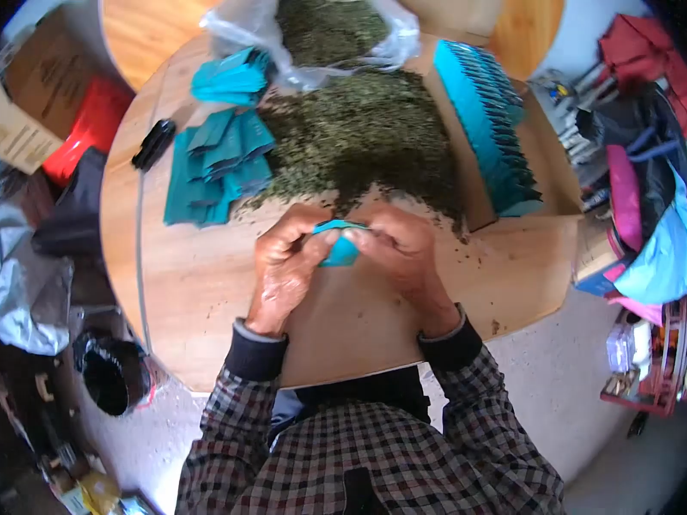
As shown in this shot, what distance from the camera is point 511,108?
30.2 centimetres

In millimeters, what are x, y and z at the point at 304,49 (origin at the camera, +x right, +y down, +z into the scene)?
(-66, -379, 366)

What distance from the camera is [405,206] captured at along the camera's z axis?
1.324 ft

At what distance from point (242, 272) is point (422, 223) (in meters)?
0.253

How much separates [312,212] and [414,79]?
1.368 feet

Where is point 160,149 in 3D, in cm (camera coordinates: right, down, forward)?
(-33.0, -20.3, 36.9)

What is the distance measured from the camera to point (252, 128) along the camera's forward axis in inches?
14.43

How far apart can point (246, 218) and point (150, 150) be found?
248 mm

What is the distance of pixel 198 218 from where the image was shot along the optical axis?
13.31 inches

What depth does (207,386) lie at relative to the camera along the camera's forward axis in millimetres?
328

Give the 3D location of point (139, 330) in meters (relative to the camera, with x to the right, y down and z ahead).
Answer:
(-0.335, 0.117, 0.327)

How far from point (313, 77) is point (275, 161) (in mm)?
160

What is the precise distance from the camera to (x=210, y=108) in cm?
39.5

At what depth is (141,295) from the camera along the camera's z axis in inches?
13.32

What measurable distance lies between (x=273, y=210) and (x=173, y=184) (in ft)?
0.553

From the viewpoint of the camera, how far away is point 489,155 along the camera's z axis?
31.0cm

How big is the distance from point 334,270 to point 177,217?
0.248 m

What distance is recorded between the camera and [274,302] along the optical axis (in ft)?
0.901
